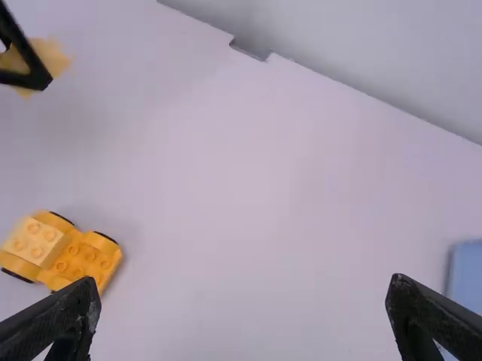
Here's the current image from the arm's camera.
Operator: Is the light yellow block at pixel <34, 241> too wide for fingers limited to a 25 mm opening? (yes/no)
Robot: Yes
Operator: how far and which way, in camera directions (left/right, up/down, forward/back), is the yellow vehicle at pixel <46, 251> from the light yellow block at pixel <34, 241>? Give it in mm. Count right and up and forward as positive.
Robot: (11, -8, -1)
